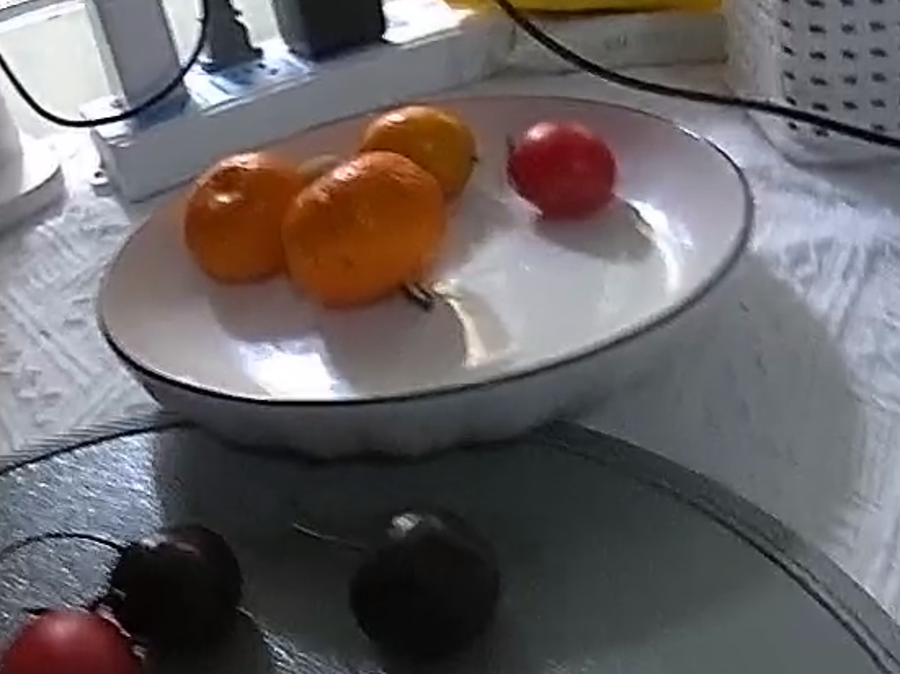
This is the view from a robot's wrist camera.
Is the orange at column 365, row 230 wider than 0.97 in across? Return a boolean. True
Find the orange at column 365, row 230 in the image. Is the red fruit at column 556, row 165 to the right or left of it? right
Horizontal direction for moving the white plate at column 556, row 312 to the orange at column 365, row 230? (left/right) left
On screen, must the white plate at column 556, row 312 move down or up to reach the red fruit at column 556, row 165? up
